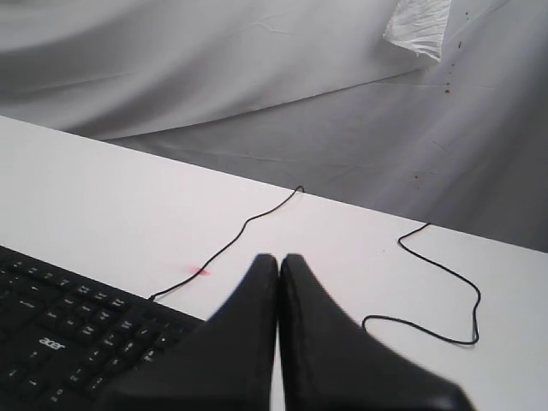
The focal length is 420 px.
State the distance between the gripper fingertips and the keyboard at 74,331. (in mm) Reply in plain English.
From the fingertips, the distance to the keyboard at 74,331 comes to 304 mm.

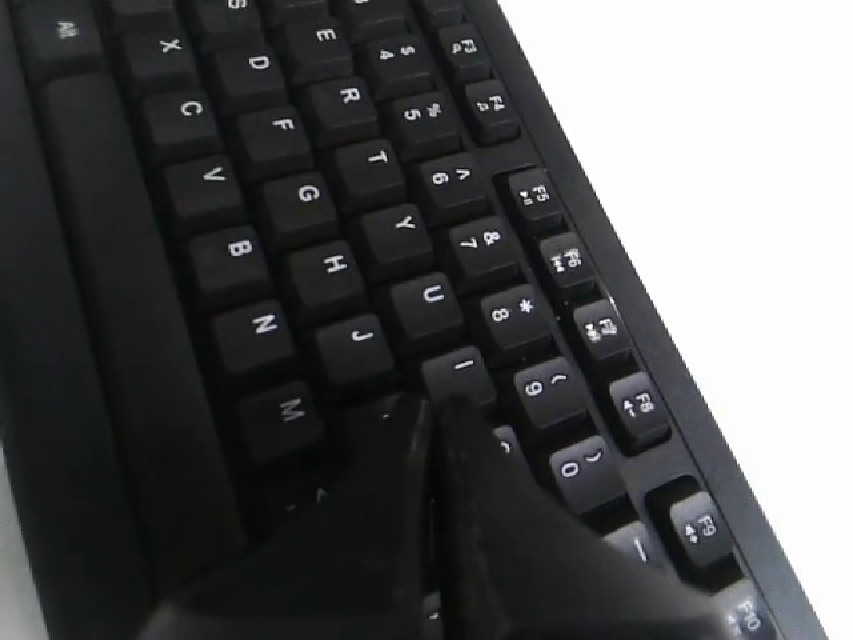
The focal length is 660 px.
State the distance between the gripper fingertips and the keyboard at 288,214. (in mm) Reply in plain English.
From the fingertips, the distance to the keyboard at 288,214 comes to 70 mm.

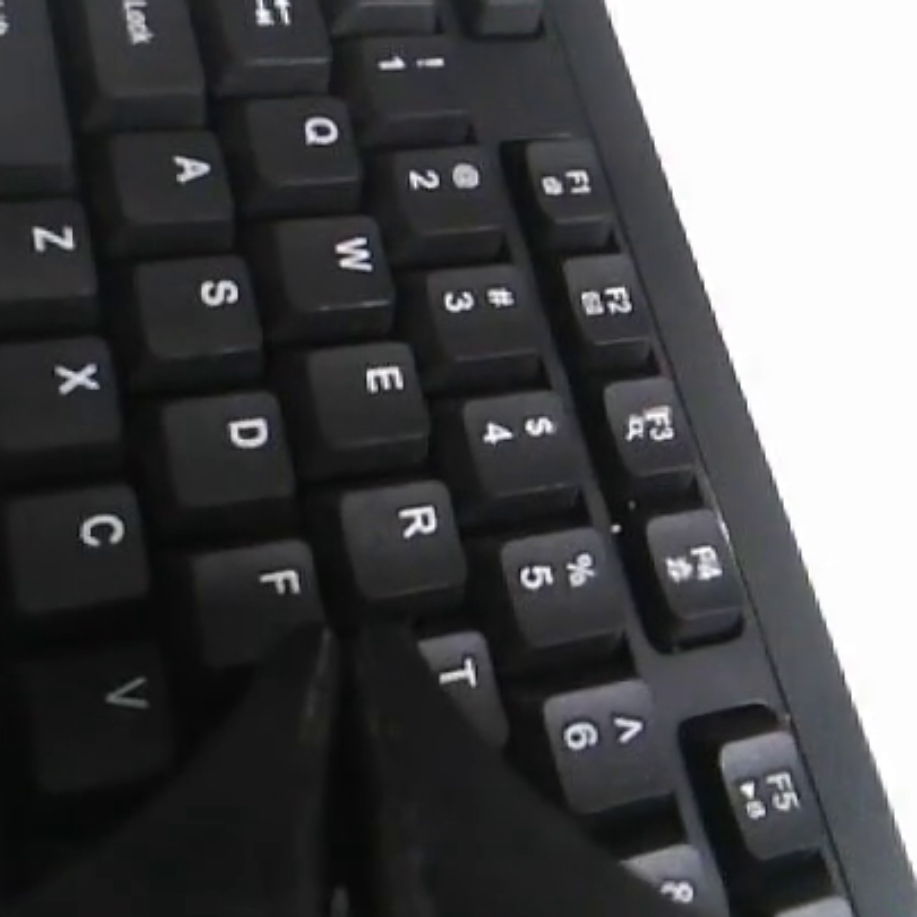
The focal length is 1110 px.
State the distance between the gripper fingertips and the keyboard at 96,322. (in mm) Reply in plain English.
From the fingertips, the distance to the keyboard at 96,322 comes to 62 mm.

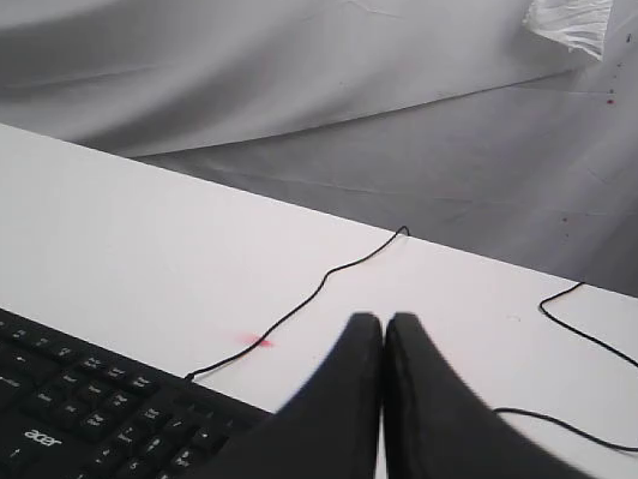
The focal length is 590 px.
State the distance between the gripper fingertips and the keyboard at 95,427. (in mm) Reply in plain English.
From the fingertips, the distance to the keyboard at 95,427 comes to 291 mm.

